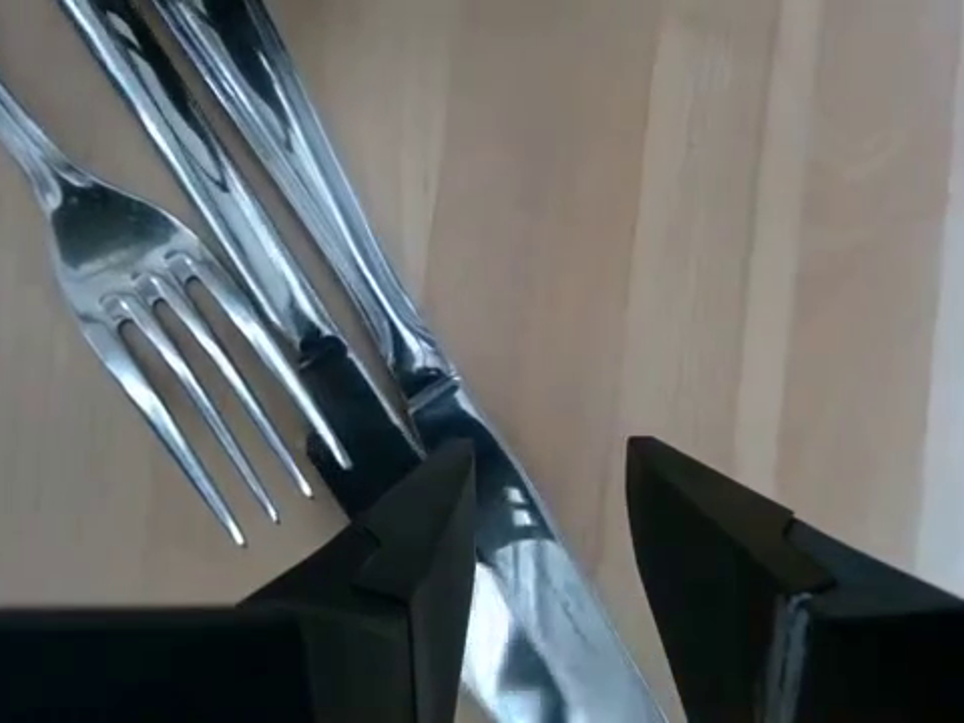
To tow the polished handle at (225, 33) further from the centre of the photo, which side of it should the rope be tied to, left or right?
a: left b: right
a

Which way must the camera pan, right or left, for the polished handle to leave the frame without ever passing the middle?
a: left b: right
b

